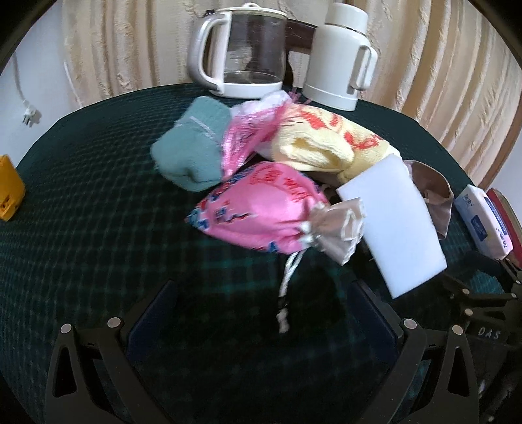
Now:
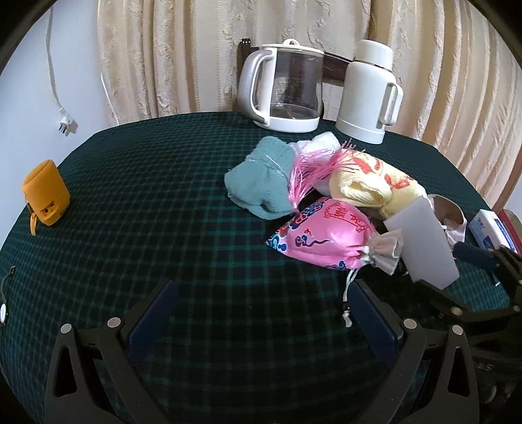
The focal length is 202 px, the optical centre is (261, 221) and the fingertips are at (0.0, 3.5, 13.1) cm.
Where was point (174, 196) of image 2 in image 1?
[117, 174]
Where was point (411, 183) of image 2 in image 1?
[381, 143]
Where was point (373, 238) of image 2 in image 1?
[318, 210]
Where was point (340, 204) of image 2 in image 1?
[274, 166]
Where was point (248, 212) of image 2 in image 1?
[174, 185]
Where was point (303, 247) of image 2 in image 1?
[223, 223]
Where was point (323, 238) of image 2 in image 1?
[244, 211]
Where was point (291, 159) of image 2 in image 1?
[223, 119]
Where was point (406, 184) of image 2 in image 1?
[373, 143]
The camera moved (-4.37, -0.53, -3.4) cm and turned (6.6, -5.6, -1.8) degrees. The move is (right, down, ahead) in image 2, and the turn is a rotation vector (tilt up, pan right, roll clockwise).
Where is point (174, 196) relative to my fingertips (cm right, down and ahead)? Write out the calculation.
Match in image 1: (117, 174)
Lens distortion: too large to triangulate
Depth by eye: about 22.2 cm
Right of the camera: about -10.4 cm
Down from the camera: about -2.9 cm
From the fingertips = (right, down, depth) - fingertips = (-10.4, -2.9, 22.2) - (0.0, 3.5, 13.1) = (-10.4, -6.4, 9.1) cm
Between the fingers? no
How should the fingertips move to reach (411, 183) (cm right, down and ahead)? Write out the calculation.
Match in image 1: (381, 143)
Lens distortion: too large to triangulate
Depth by eye: about 16.5 cm
Right of the camera: about 15.7 cm
Down from the camera: about -4.0 cm
From the fingertips = (right, down, depth) - fingertips = (15.7, -4.0, 16.5) - (0.0, 3.5, 13.1) = (15.7, -7.5, 3.4) cm
Between the fingers? no
